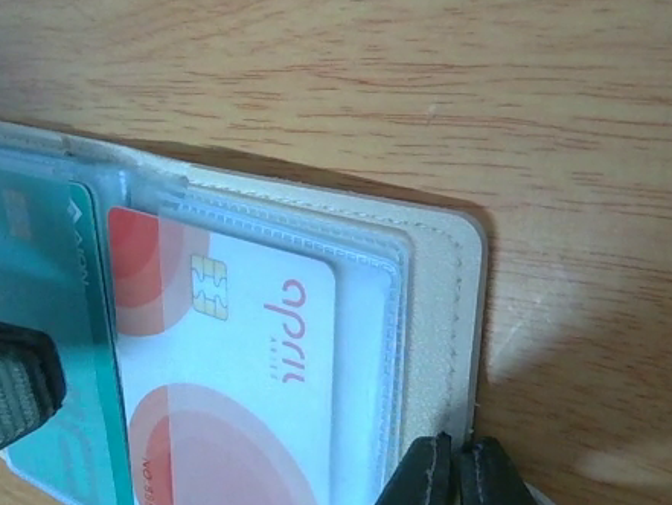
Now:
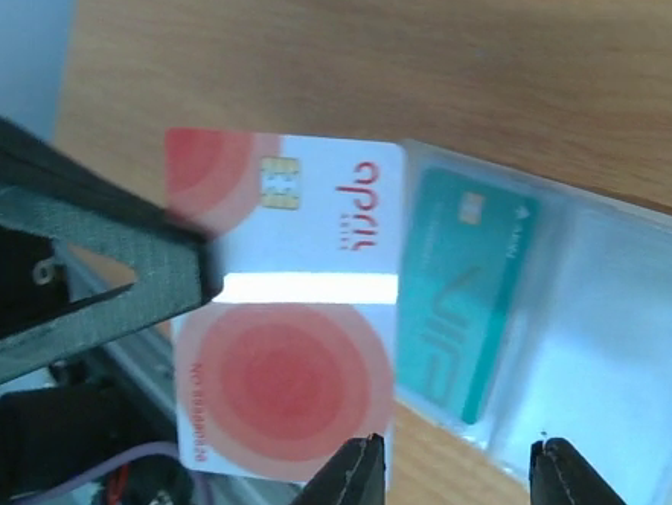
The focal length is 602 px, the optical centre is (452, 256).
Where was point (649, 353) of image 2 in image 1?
[285, 397]
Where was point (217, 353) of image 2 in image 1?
out of view
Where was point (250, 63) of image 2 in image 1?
out of view
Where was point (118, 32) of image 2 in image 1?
out of view
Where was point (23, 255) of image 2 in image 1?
out of view
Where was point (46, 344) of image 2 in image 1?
out of view
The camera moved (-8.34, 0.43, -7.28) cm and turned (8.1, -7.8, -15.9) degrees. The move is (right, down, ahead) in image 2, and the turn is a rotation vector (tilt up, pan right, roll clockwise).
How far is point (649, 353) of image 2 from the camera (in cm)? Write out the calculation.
Match in image 1: (285, 397)
Lens distortion: small
Corrected for the turn = (285, 397) rotated by (-8.1, 7.8, 15.9) degrees = (321, 442)
Shift in x = 321 − 649 = -328 px
Pixels from centre = 321 − 452 = -131 px
Depth = (focal length × move right − pixels from centre × move ahead) / shift = (602 × (-8.34) − (-131) × (-7.28)) / (-328) = (-5020.68 − 953.68) / (-328) = -5974.36 / (-328) = 18.2 cm
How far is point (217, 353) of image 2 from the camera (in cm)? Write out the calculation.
Match in image 1: out of view, so can't triangulate
Depth ≈ 14.2 cm
